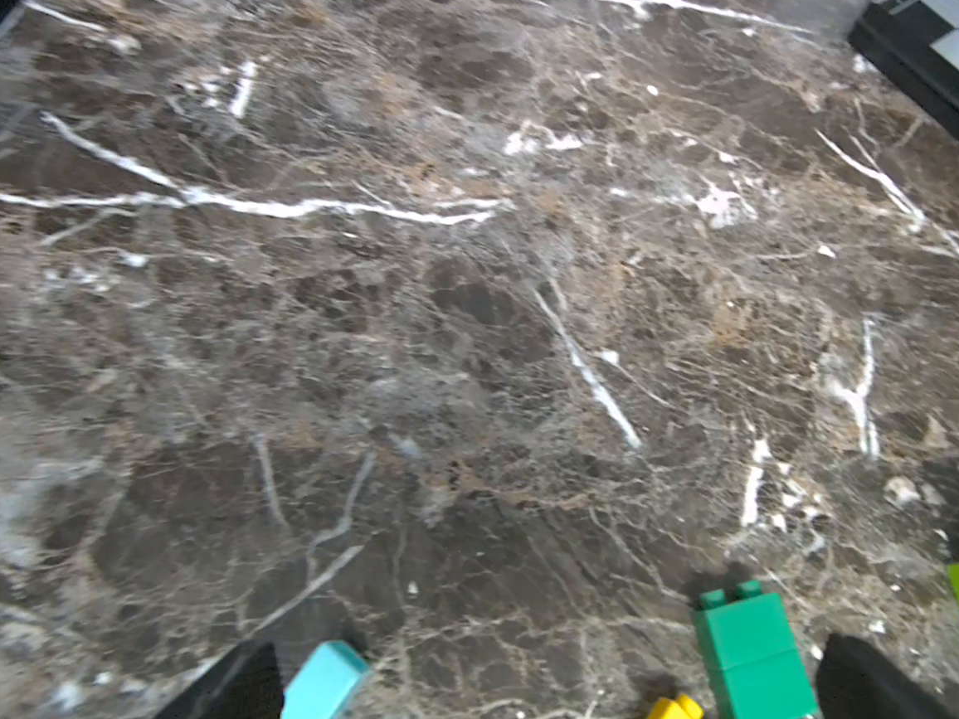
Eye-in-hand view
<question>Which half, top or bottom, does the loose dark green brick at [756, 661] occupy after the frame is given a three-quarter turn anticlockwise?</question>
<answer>bottom</answer>
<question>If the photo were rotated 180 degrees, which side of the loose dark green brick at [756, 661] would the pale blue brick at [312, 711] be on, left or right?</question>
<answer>right</answer>
